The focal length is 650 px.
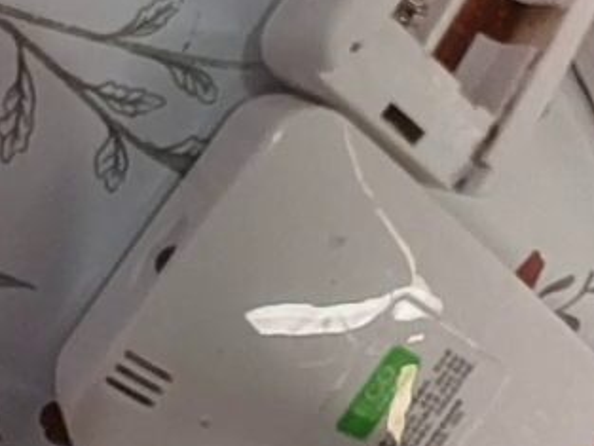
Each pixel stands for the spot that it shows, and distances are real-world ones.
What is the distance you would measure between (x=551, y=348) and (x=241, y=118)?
2.68 inches

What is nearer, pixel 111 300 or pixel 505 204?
pixel 111 300

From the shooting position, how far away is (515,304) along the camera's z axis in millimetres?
101

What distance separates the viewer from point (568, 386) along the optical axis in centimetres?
11.2

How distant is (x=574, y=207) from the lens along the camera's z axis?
0.410ft

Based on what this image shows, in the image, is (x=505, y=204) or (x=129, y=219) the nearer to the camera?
(x=129, y=219)

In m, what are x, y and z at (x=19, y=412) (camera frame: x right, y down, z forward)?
(-0.040, 0.028, 0.086)

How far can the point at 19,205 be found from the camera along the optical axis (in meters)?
0.08

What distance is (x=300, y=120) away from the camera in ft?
0.25

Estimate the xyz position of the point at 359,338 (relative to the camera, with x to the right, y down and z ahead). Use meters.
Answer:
(0.009, 0.016, 0.088)

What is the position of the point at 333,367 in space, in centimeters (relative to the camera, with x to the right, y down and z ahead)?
(0.5, 2.0, 8.7)

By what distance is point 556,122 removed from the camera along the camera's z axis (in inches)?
4.59

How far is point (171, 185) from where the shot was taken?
8.7cm

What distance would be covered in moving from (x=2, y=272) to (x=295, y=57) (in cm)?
4.7

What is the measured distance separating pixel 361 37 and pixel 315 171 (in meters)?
0.02

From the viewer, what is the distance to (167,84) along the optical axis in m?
0.08

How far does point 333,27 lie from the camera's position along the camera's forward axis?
0.242ft

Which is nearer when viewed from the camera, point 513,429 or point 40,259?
point 40,259
